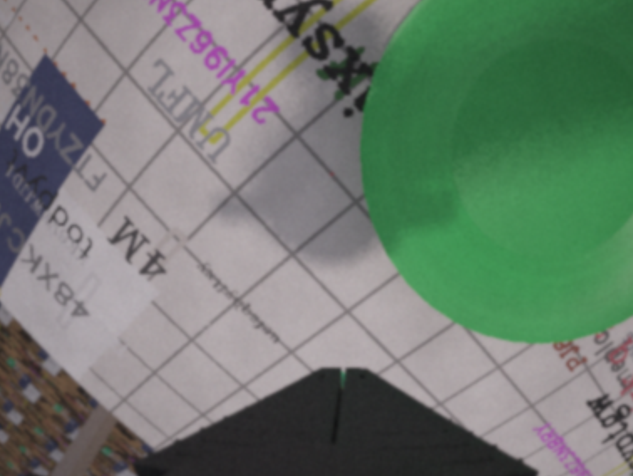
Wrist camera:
distance the plate located at (545, 144) to the spot at (508, 237) = 5 cm
direct distance the spot at (543, 71)–the spot at (161, 438) = 34 cm
depth of the spot at (161, 438) = 31 cm
